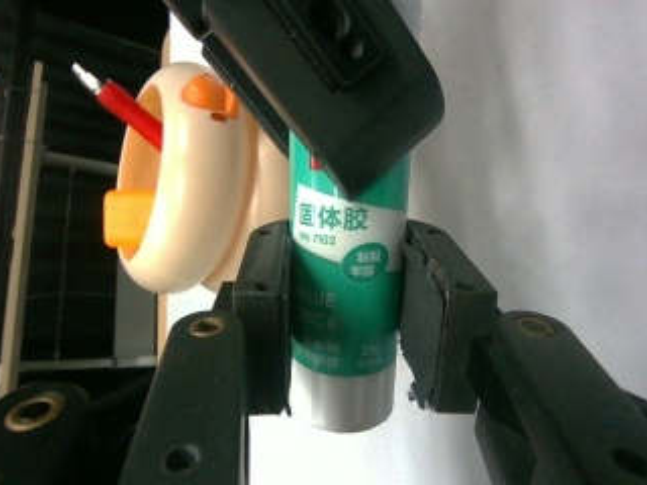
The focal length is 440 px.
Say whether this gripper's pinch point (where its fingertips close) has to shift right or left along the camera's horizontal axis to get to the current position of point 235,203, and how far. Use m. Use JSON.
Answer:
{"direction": "left", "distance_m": 0.038}

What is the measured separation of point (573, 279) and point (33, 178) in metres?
1.40

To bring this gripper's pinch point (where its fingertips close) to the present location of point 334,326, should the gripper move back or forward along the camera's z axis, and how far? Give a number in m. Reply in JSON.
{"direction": "back", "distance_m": 0.031}

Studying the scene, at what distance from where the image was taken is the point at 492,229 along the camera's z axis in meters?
0.16

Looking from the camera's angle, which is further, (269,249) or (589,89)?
(589,89)

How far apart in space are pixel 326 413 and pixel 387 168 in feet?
0.16

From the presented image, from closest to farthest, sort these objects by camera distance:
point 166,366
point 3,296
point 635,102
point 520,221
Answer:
point 166,366, point 635,102, point 520,221, point 3,296

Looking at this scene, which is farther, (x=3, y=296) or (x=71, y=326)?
(x=71, y=326)

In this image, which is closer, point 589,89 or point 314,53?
point 314,53

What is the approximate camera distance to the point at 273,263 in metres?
0.08

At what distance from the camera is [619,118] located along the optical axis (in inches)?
5.19

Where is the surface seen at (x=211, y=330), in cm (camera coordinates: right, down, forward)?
(-1.8, 1.4, 7.0)

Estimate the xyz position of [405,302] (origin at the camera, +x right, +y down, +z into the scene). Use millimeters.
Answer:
(16, 12, 89)

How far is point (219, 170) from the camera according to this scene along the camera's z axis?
160mm

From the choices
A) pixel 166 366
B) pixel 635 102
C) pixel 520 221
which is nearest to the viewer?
pixel 166 366

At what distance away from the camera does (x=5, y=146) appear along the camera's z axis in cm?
114.5

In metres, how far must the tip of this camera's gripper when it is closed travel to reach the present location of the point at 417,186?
0.09

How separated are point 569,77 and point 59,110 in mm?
2451

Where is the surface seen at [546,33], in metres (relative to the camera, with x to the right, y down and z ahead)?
(0.076, -0.071, 0.152)

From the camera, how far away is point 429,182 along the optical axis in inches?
7.33

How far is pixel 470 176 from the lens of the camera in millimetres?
171

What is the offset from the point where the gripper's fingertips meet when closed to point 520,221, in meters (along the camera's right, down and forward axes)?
(0.063, -0.015, 0.039)

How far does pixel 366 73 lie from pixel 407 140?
0.01 m

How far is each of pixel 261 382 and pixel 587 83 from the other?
0.442 ft

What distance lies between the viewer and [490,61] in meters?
0.17

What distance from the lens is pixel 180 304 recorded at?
0.41 metres

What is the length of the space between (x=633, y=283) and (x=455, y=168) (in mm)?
74
